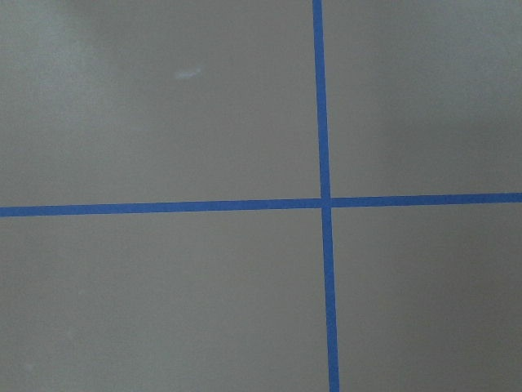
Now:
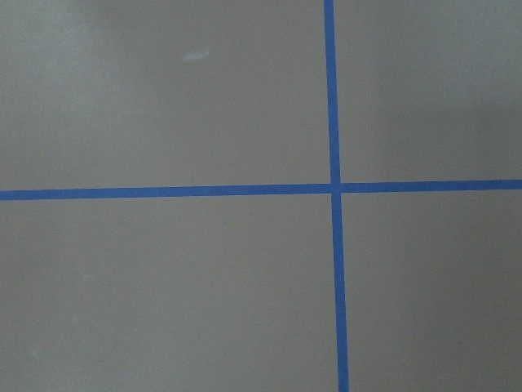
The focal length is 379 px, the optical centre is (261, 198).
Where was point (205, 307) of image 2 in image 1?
[198, 321]
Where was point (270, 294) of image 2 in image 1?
[262, 308]
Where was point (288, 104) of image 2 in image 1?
[278, 120]
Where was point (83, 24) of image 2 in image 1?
[77, 42]
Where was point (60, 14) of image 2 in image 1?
[55, 33]
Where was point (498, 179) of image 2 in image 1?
[486, 193]
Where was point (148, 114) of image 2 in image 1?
[141, 131]
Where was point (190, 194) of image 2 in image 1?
[183, 210]
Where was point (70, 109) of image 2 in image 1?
[64, 127]
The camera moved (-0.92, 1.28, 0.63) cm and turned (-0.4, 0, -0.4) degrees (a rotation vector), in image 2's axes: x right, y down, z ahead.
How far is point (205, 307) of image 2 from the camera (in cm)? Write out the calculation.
Match in image 1: (198, 321)
Lens distortion: small
Without the rotation = (198, 321) rotated by (0.4, 0, 0.4) degrees = (197, 318)
Parallax in y = 318 - 307 = 11 px
Pixels from centre = 318 - 198 = 120 px
Depth = (focal length * move down - pixels from centre * move ahead) / parallax = (379 * 1.28 - 120 * 0.63) / 11 = (485.12 - 75.6) / 11 = 409.52 / 11 = 37.2 cm
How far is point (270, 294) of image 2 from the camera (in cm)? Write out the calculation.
Match in image 1: (262, 308)
Lens distortion: small
Without the rotation = (262, 308) rotated by (0.4, 0, 0.4) degrees = (261, 305)
Parallax in y = 305 - 294 = 11 px
Pixels from centre = 305 - 198 = 107 px
Depth = (focal length * move down - pixels from centre * move ahead) / parallax = (379 * 1.28 - 107 * 0.63) / 11 = (485.12 - 67.41) / 11 = 417.71 / 11 = 38.0 cm
